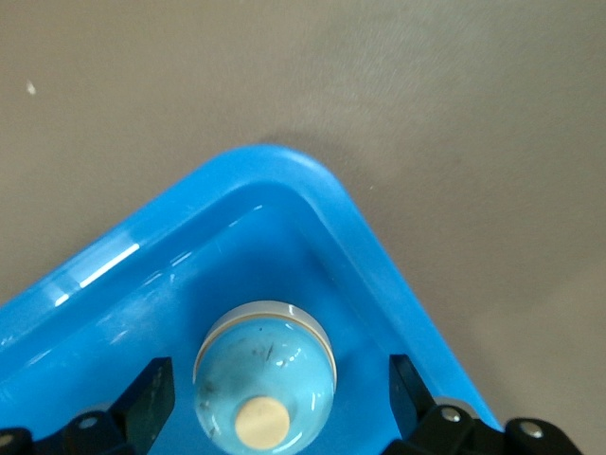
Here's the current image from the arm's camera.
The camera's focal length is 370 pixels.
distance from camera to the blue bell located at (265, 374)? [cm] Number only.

13.4

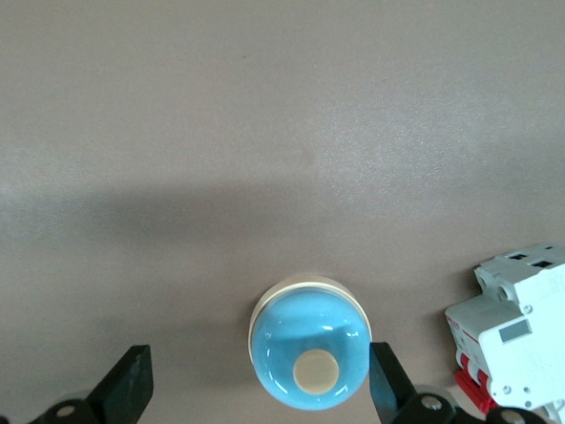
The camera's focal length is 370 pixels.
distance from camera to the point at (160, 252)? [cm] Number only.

19.3

